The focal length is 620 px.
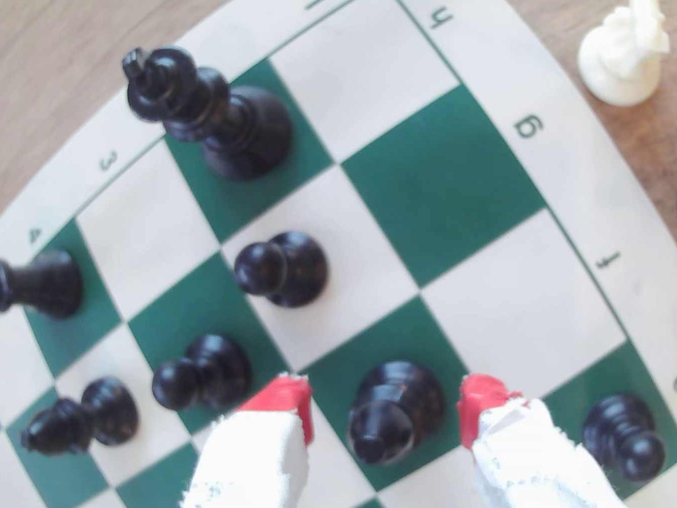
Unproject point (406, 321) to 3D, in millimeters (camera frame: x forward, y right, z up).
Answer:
(148, 16, -16)

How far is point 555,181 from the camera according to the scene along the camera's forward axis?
0.141m

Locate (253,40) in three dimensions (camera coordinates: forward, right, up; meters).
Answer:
(0.160, -0.025, 0.059)

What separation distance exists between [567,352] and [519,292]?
0.019m

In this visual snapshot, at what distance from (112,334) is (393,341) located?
8.1 cm

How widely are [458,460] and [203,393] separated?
65mm

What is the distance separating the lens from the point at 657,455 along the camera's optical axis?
10.6 cm

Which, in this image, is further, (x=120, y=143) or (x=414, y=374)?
(x=120, y=143)

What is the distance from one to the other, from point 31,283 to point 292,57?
0.095 m

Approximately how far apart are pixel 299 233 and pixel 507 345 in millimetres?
57

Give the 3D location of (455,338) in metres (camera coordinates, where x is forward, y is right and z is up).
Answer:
(0.145, 0.028, -0.020)

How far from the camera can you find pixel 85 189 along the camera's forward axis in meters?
0.171

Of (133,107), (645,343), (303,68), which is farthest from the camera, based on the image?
(303,68)

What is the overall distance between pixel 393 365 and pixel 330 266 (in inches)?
1.14

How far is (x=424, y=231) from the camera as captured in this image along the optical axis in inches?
5.81

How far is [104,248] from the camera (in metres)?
0.168

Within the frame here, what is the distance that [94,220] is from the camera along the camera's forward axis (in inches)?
6.66

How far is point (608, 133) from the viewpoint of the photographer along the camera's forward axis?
13.9cm

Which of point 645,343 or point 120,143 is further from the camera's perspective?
point 120,143

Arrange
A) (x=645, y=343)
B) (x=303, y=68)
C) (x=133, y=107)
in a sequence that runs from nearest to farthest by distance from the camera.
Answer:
1. (x=133, y=107)
2. (x=645, y=343)
3. (x=303, y=68)

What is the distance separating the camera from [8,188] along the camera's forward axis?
18.0 centimetres

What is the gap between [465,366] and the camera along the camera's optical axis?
5.67 inches

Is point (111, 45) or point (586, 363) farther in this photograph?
point (111, 45)
